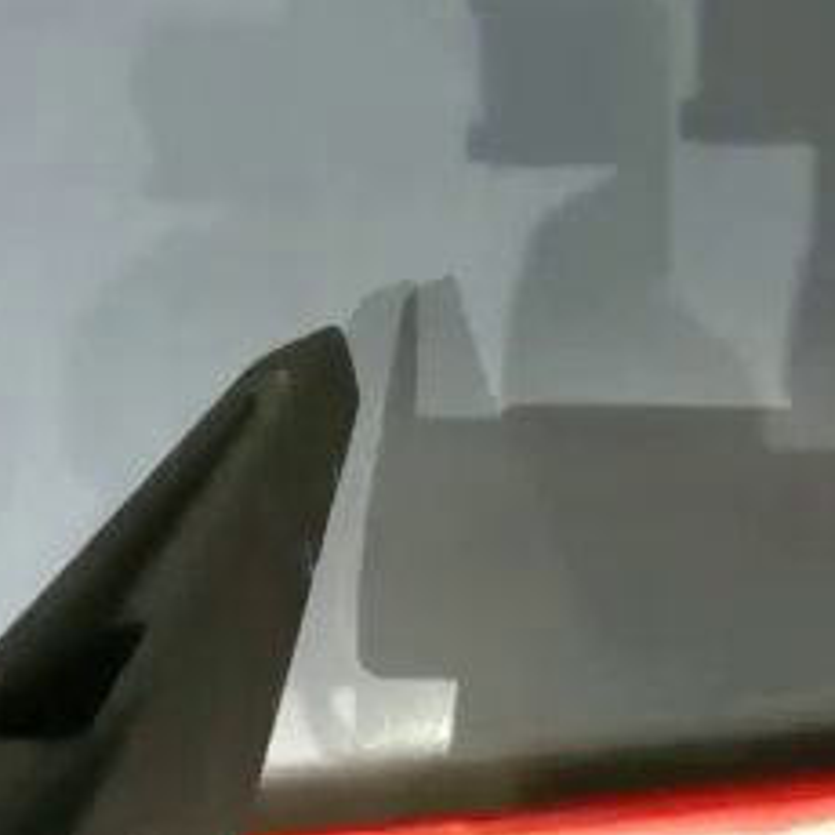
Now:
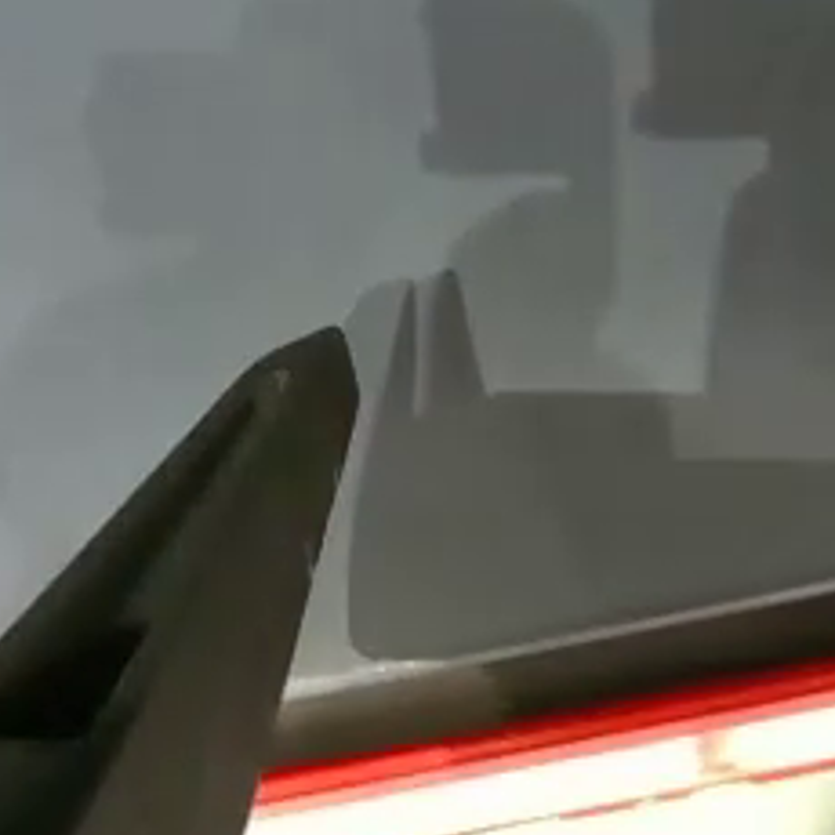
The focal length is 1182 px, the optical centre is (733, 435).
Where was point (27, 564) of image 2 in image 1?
hidden
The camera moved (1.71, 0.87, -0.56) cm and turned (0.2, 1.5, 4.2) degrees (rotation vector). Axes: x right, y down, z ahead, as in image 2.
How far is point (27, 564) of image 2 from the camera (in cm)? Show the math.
In image 1: hidden, so can't triangulate
Depth: about 14.9 cm
